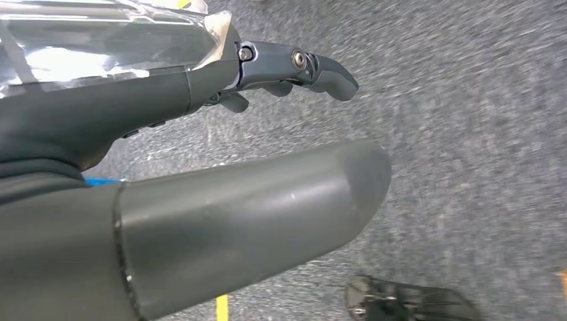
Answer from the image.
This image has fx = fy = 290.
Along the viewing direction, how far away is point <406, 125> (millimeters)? About 264 millimetres.
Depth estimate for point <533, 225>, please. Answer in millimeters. About 215 millimetres.
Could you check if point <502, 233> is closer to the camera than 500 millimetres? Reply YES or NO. YES.
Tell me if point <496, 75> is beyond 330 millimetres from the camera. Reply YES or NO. NO.
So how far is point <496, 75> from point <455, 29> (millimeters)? About 54 millimetres.
